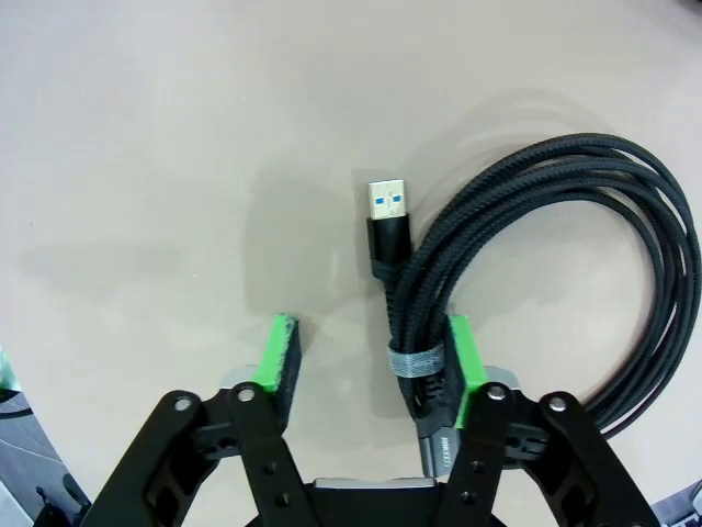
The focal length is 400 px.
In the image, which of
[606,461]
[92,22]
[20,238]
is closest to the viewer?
[606,461]

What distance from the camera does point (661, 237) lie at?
0.443ft

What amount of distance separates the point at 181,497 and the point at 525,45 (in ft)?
0.58

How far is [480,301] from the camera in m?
0.15

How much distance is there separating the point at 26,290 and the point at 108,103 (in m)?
0.10

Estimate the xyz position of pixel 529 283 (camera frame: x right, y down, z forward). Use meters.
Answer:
(0.070, 0.004, 0.146)

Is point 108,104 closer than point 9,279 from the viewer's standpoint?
Yes

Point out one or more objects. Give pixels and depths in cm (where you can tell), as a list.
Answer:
- silver USB plug (387,203): 12.8 cm
- small grey band (415,362)

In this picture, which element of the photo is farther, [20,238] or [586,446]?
[20,238]

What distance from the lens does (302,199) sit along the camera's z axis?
0.441ft

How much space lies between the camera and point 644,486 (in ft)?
0.68

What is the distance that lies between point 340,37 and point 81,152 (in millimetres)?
108

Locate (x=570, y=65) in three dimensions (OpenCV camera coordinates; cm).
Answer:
(8.0, -7.6, 11.5)

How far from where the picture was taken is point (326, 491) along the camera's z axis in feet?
0.26

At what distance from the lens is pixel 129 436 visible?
0.18 m

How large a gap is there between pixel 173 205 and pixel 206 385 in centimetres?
8.0

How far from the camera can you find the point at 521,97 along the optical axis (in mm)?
120

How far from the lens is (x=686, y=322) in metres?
0.14
